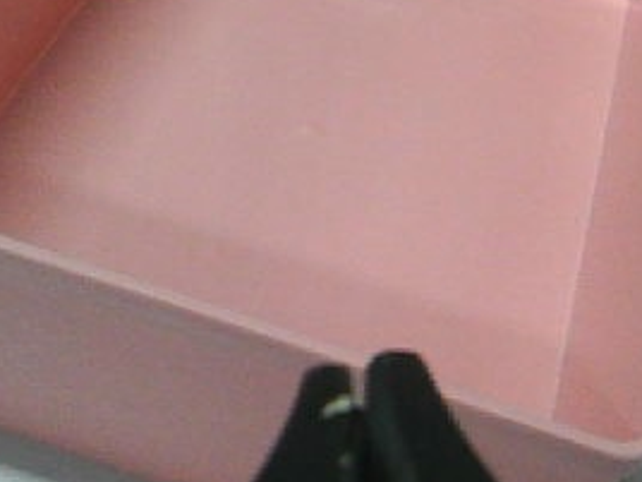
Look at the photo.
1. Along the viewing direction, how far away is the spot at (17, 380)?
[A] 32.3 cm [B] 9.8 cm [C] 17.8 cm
[A]
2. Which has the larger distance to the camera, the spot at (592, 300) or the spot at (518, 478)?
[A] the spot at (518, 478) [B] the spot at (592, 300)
[B]
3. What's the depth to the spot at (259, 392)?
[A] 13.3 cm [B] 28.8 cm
[B]
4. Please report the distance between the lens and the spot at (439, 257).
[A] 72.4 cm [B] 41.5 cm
[B]
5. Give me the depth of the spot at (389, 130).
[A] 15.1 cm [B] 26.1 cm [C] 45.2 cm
[C]
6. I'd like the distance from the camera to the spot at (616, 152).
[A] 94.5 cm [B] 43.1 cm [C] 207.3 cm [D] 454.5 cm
[B]
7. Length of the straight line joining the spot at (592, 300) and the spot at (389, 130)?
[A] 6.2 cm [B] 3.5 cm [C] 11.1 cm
[C]
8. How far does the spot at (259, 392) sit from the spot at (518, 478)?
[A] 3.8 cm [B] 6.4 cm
[B]
